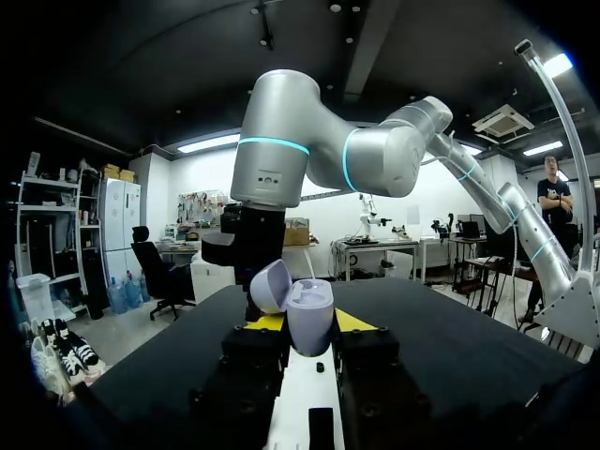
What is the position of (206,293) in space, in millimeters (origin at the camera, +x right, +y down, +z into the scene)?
(-1231, 665, 1973)

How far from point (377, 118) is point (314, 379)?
3.404 m

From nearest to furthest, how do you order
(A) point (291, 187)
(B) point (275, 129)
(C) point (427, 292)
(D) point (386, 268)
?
(B) point (275, 129)
(A) point (291, 187)
(C) point (427, 292)
(D) point (386, 268)

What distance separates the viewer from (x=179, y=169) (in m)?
3.095

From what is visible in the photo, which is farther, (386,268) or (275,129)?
(386,268)

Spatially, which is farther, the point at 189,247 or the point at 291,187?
the point at 189,247

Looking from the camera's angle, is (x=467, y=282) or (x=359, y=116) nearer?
(x=467, y=282)

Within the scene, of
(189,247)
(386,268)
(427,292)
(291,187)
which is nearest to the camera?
(291,187)

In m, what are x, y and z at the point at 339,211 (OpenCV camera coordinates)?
(0.411, -0.391, 3.095)

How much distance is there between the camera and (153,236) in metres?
2.635

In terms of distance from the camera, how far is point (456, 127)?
2.676m

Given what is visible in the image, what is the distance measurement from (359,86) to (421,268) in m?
2.897

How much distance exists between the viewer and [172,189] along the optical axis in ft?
10.125

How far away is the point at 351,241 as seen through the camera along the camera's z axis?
2.427 m

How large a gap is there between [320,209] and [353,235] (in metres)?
0.667

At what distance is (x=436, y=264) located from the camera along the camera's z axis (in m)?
3.122

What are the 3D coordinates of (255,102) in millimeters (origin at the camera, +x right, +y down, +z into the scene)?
(-74, -169, 201)

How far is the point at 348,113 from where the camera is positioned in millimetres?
2673

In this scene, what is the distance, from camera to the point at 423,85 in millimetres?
2162

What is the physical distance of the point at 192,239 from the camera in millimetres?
2996

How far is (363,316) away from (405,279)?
33.3cm

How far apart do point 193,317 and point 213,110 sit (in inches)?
139.80

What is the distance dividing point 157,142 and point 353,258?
414.4 cm
